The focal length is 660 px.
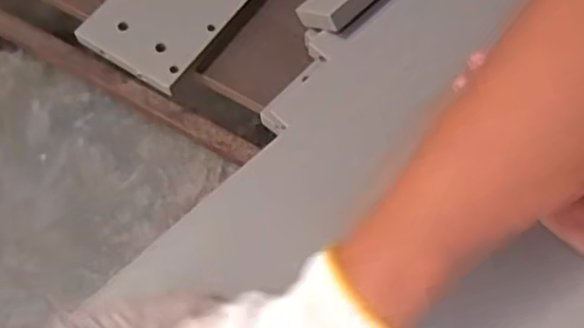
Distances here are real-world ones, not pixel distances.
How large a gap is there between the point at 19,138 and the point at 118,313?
1.03 metres

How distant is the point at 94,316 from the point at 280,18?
0.38 m

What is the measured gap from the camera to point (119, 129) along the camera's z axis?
1.36 metres

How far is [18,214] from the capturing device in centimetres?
129.2

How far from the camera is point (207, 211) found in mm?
467

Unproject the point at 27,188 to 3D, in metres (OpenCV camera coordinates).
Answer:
(-0.488, 0.039, 1.307)

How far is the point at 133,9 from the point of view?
2.218ft

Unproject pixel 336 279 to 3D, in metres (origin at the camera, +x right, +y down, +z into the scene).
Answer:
(0.024, 0.057, 0.340)

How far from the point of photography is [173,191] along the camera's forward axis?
4.282 feet

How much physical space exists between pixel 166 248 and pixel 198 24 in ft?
0.97

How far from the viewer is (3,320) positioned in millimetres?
1232

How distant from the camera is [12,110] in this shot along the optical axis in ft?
4.48

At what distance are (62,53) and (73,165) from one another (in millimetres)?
219

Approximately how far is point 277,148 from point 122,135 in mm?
924

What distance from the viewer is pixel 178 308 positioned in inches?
15.99

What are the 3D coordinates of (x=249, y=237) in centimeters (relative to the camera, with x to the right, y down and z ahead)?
(-2.7, 4.8, 46.0)

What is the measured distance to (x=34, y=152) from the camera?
132.9cm
